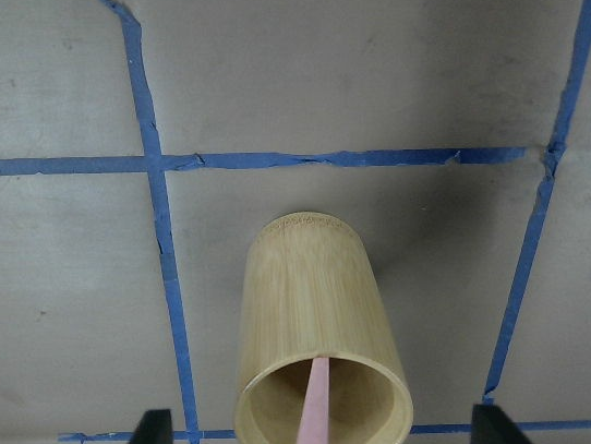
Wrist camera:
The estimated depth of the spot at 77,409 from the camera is three hundred ninety-four millimetres.
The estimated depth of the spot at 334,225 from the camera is three hundred nine millimetres.
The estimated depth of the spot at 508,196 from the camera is three hundred sixteen millimetres.
